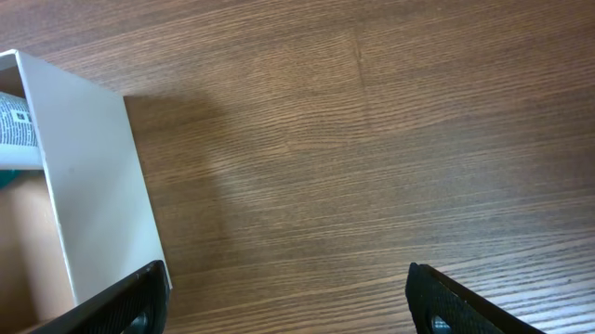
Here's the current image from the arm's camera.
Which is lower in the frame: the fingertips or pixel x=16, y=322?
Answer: Pixel x=16, y=322.
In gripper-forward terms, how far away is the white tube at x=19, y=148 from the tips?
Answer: Approx. 11.0 centimetres.
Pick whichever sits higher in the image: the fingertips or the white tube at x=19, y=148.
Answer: The white tube at x=19, y=148.
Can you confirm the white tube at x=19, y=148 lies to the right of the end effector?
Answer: no
